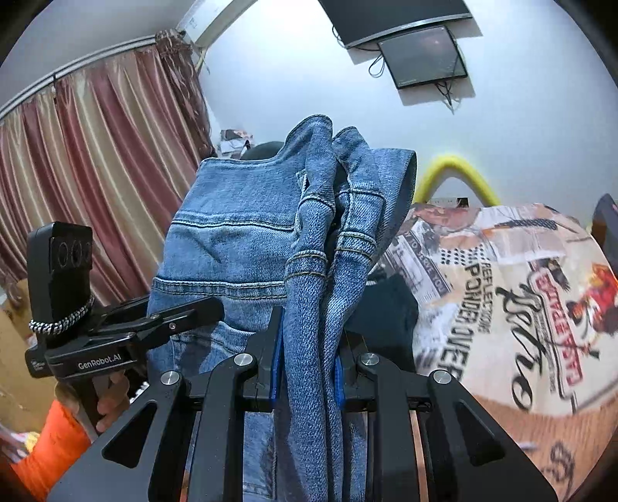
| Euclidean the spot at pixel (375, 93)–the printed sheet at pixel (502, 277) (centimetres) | 118.5 |
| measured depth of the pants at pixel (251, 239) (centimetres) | 15.2 |
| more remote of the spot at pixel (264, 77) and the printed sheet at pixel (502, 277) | spot at pixel (264, 77) |
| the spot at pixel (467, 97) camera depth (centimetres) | 78.1 |
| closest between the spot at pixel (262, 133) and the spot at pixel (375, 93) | spot at pixel (375, 93) |
